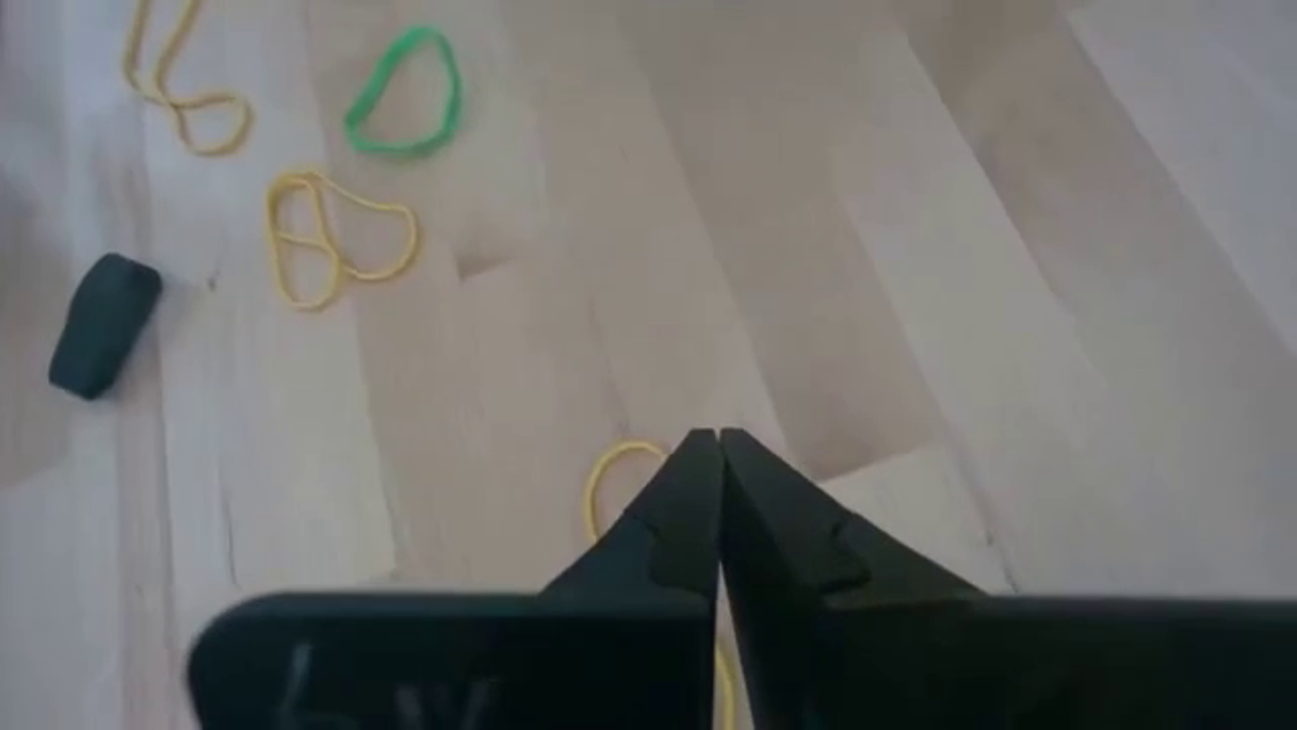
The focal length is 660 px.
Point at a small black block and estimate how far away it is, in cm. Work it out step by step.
Location: (118, 290)
Edge pixels: (69, 389), (133, 262)
Size in pixels = sqrt((133 - 69)^2 + (389 - 262)^2) = 142 px
Physical size: about 5.8 cm
Distance = focal length * physical size / size in pixels = 660 * 5.8 / 142 = 27.0 cm
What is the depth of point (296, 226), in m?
0.280
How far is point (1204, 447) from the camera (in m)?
0.182
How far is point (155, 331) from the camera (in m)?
0.283
